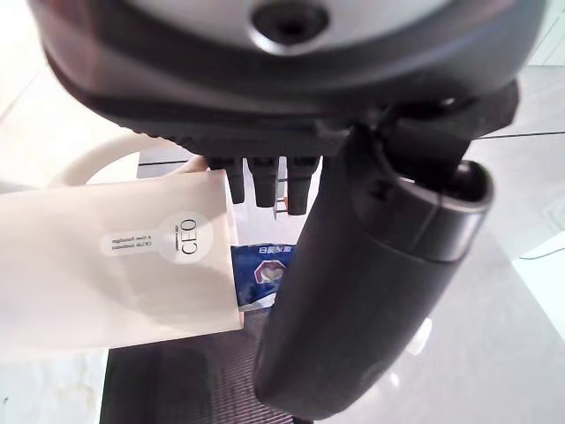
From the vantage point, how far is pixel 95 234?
0.106 metres

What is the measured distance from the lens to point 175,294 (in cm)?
10.7

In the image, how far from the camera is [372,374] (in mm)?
72

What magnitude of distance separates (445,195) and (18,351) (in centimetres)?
15.1

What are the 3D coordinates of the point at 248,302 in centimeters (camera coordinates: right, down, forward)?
(-1.5, 3.4, 11.2)

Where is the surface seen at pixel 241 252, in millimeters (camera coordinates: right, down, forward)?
(-19, 14, 116)

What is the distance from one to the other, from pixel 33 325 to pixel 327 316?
0.113m

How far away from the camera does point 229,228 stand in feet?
0.379

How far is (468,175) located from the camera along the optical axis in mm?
60

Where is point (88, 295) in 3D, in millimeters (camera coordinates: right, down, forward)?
(-77, 29, 105)

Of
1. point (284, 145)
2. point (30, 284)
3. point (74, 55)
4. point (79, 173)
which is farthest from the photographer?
point (79, 173)

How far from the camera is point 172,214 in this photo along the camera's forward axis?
0.362ft

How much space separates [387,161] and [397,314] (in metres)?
0.035

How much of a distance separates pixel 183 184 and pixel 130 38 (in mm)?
73

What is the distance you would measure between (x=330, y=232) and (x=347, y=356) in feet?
0.109

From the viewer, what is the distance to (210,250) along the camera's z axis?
0.363ft

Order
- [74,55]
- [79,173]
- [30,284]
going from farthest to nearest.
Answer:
[79,173]
[30,284]
[74,55]

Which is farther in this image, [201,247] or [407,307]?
[201,247]

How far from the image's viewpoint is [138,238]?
0.352 ft

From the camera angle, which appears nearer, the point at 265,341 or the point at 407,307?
the point at 407,307

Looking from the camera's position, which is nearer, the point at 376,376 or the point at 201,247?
the point at 376,376

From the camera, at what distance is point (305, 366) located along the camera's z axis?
7.4cm

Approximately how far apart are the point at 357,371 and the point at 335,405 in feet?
0.055
